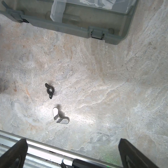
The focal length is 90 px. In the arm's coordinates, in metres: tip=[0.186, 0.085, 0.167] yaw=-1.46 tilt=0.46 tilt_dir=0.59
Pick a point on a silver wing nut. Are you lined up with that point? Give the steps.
Silver wing nut: at (59, 116)
Spot straight below the gripper: (84, 106)
Error right in the image ≈ -0.065 m
Error up in the image ≈ -0.024 m
Image right, in the arm's axes = (cos(yaw), sin(yaw)) = (cos(-1.46), sin(-1.46)) = (0.111, -0.994)
Image up, in the arm's axes = (-sin(yaw), cos(yaw)) = (0.994, 0.111)
Move = error right × image right + error up × image up = -0.065 × (0.111, -0.994) + (-0.024) × (0.994, 0.111) = (-0.031, 0.062) m
Target = tip + move = (0.186, 0.085) + (-0.031, 0.062) = (0.155, 0.147) m
Length of the move = √((-0.031)² + 0.062²) = 0.069 m
Lined up (within 0.02 m)? 0.069 ≥ 0.02, so no
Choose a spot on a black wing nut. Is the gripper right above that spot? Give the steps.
Black wing nut: at (49, 91)
Spot straight below the gripper: (84, 106)
Error right in the image ≈ -0.097 m
Error up in the image ≈ 0.038 m
Image right, in the arm's axes = (cos(yaw), sin(yaw)) = (cos(-1.46), sin(-1.46)) = (0.111, -0.994)
Image up, in the arm's axes = (-sin(yaw), cos(yaw)) = (0.994, 0.111)
Move = error right × image right + error up × image up = -0.097 × (0.111, -0.994) + 0.038 × (0.994, 0.111) = (0.027, 0.101) m
Target = tip + move = (0.186, 0.085) + (0.027, 0.101) = (0.213, 0.186) m
Length of the move = √(0.027² + 0.101²) = 0.105 m
Lined up (within 0.02 m)? 0.105 ≥ 0.02, so no
